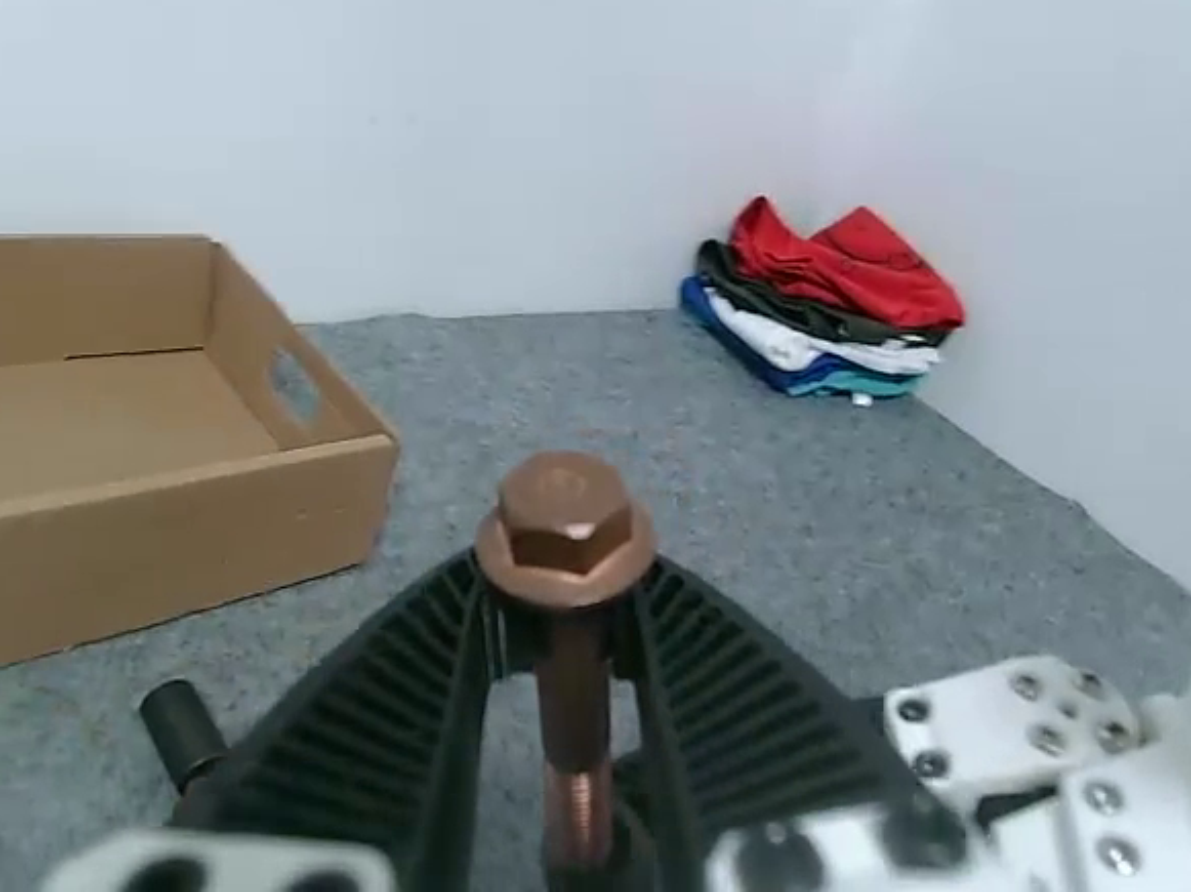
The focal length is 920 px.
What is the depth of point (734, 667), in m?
0.099
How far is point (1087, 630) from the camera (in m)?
0.548
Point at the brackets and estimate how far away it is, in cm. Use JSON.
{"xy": [970, 735], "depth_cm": 14.8}
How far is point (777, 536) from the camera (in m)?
0.532
